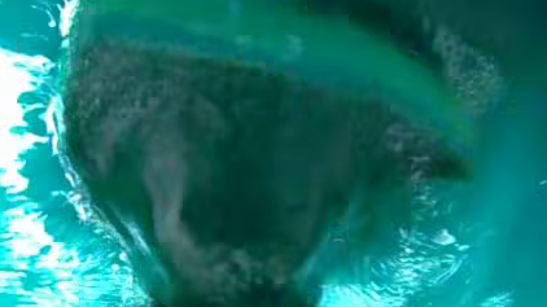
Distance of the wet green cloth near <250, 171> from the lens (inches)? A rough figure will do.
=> Roughly 3 in from the viewpoint.
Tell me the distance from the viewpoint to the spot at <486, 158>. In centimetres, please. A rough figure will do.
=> The camera is 9 cm from the spot at <486, 158>.
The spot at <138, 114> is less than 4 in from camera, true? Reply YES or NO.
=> YES.
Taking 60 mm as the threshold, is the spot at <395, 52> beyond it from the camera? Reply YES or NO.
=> YES.
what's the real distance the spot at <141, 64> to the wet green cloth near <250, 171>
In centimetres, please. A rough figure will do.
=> Roughly 3 cm in a straight line.
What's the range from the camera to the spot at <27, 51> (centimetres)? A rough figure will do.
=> About 7 cm.
